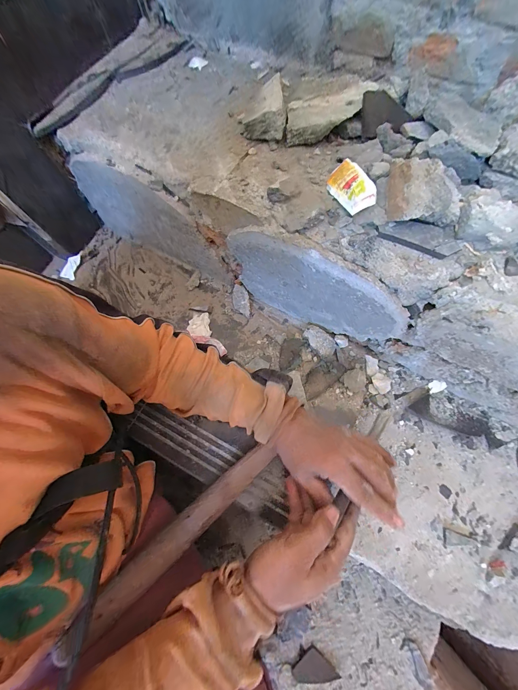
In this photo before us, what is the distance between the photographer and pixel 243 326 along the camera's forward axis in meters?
0.443

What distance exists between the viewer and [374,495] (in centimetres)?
25.6

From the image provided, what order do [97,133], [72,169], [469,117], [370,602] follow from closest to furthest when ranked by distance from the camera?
[469,117] → [97,133] → [72,169] → [370,602]

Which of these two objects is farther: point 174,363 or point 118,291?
point 118,291

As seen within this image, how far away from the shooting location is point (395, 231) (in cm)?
27.7

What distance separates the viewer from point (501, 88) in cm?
28.9

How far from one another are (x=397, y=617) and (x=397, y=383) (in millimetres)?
403

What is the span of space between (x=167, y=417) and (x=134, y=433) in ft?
0.170

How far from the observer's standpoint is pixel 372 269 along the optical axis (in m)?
0.284

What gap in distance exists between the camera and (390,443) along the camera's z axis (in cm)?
38.0

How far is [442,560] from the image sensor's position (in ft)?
1.084

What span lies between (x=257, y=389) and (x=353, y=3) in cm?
48.9

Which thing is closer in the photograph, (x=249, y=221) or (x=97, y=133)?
(x=249, y=221)

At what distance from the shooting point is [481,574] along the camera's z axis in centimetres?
32.0

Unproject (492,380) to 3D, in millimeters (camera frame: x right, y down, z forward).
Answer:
(293, 45, 320)

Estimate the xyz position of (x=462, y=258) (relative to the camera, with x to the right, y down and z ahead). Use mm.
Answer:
(215, -91, 269)

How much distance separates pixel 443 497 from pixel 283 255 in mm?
394

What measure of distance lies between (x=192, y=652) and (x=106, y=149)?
0.569m

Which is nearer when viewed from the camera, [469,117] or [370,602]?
[469,117]

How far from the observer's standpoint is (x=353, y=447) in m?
0.276

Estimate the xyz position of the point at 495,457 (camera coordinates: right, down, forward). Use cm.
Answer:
(34.0, 16.2, 36.8)

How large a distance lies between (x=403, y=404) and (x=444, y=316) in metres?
0.174

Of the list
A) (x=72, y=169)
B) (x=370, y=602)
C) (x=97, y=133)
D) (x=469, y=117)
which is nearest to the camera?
(x=469, y=117)
